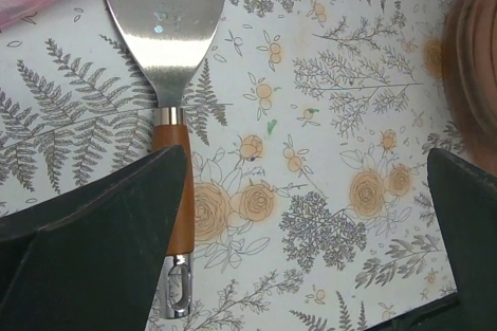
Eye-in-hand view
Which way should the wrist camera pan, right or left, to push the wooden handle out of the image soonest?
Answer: right
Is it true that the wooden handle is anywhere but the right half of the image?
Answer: yes
